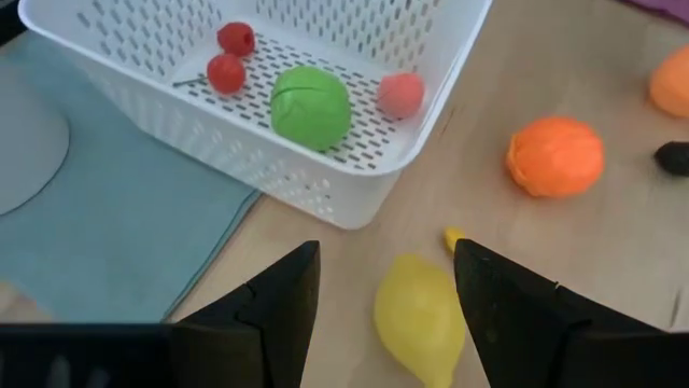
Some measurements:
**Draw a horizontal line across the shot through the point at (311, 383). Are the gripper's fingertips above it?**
Yes.

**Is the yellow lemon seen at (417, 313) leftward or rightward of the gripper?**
Right.

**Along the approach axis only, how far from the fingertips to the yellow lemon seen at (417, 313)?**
29 mm.

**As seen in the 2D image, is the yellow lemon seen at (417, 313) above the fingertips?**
No.

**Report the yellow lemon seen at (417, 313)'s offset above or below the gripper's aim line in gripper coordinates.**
Down: 43 mm.

